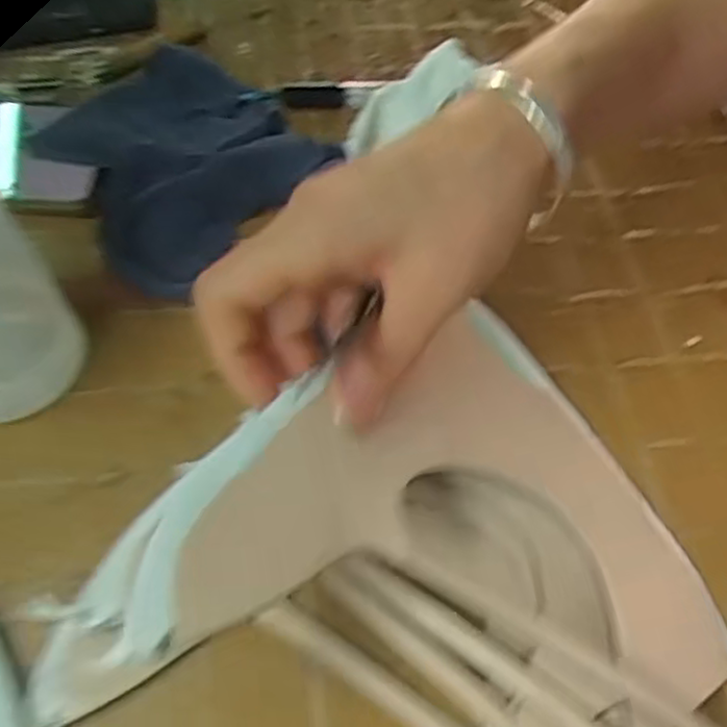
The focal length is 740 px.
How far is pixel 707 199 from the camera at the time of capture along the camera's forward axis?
0.398 metres

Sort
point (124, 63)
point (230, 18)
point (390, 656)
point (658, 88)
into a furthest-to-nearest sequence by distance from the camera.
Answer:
point (230, 18), point (124, 63), point (658, 88), point (390, 656)

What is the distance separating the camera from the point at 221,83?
0.411 meters

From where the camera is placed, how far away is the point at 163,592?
0.643 feet

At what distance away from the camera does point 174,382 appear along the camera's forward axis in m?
0.326

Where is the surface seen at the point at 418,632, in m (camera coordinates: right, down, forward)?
(0.019, 0.096, 0.263)

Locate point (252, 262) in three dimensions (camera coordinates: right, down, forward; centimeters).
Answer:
(-3.5, -3.1, 23.1)

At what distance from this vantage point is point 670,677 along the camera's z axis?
24.0 cm

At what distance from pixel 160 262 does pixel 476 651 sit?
222mm

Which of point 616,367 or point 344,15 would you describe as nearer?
point 616,367

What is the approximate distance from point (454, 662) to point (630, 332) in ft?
0.582

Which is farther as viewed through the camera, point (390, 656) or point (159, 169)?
point (159, 169)

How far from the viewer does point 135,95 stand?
15.99 inches

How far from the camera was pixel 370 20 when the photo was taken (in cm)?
47.1

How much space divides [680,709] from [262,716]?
0.137 metres

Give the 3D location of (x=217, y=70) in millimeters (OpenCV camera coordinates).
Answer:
(-82, -165, 416)

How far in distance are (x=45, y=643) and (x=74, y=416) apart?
0.314 ft

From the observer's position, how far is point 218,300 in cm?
23.4

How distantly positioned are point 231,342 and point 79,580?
11.4 cm

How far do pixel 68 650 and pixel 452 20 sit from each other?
414mm

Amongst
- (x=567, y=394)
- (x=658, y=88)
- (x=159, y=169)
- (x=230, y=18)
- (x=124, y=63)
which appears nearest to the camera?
(x=658, y=88)

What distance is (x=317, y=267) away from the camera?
23.3cm

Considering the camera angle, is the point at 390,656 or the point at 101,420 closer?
the point at 390,656
